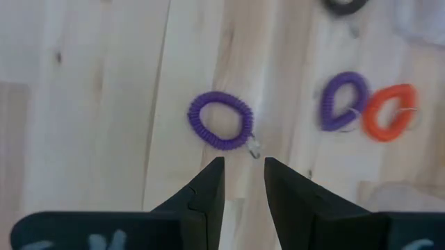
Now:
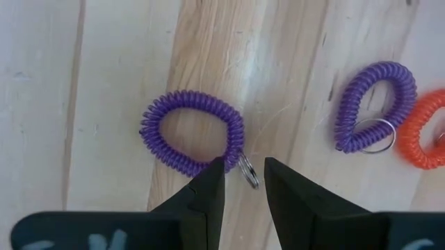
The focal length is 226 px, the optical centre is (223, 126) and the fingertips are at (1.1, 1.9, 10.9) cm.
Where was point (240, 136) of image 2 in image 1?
[249, 123]
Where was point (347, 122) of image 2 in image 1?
[327, 112]
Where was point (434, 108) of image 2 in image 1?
[384, 100]
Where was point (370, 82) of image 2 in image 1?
[339, 85]
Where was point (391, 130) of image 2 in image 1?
[357, 116]
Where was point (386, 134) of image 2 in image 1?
[355, 118]
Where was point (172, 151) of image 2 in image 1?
[207, 132]
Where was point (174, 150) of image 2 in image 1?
[209, 131]
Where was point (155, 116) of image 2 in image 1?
[196, 108]
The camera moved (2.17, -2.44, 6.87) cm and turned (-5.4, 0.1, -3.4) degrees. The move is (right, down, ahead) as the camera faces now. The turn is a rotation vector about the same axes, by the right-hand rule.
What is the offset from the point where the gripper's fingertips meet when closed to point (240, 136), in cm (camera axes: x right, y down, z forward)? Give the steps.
Match in image 1: (249, 123)
Lens distortion: small
Corrected for the turn = (249, 123) rotated by (5.4, -0.1, 3.4) degrees = (250, 103)
Disparity in y = 103 - 136 = -33 px
Pixels from centre = 103 - 126 = -23 px
Depth = (focal length * move down - pixels from centre * move ahead) / disparity = (226 * (-2.44) - (-23) * 6.87) / (-33) = (-551.44 - (-158.01)) / (-33) = -393.43 / (-33) = 11.9 cm
Right of the camera = (x - centre x) * depth / focal length = (240 - 223) * 11.9 / 226 = 0.9 cm
Down from the camera = (y - centre y) * depth / focal length = (136 - 126) * 11.9 / 226 = 0.5 cm
Offset = (right, down, depth) - fingertips = (0.9, 0.5, 11.9) - (1.1, 1.9, 10.9) = (-0.2, -1.4, 1.0) cm
Between the fingers? maybe
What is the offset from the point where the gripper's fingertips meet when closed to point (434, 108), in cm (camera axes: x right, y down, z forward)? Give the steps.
Match in image 1: (384, 100)
Lens distortion: small
Corrected for the turn = (384, 100) rotated by (5.4, -0.1, 3.4) degrees = (387, 88)
Disparity in x = 387 - 434 = -47 px
Pixels from centre = 387 - 223 = 164 px
Depth = (focal length * move right - pixels from centre * move ahead) / disparity = (226 * 2.17 - 164 * 6.87) / (-47) = (490.42 - 1126.68) / (-47) = -636.26 / (-47) = 13.5 cm
Right of the camera: about 12.8 cm
Down from the camera: about -1.1 cm
Offset = (right, down, depth) - fingertips = (12.8, -1.1, 13.5) - (1.1, 1.9, 10.9) = (11.7, -3.0, 2.6) cm
Between the fingers? no
